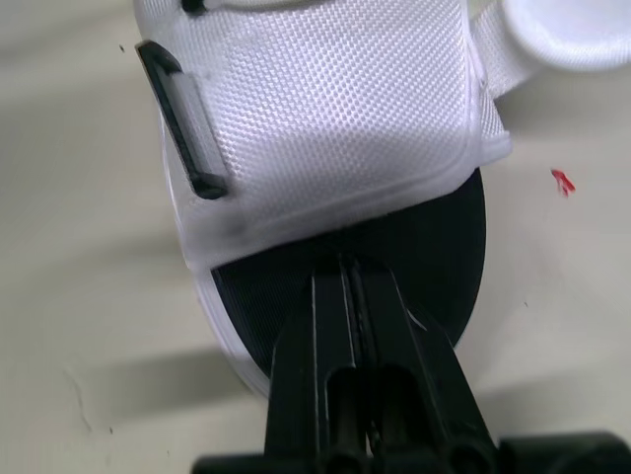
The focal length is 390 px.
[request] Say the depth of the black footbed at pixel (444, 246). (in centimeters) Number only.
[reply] 10.4
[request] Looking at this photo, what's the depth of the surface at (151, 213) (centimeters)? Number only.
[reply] 11.5
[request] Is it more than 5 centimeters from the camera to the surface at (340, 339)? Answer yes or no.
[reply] Yes
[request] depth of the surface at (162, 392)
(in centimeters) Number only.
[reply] 10.3
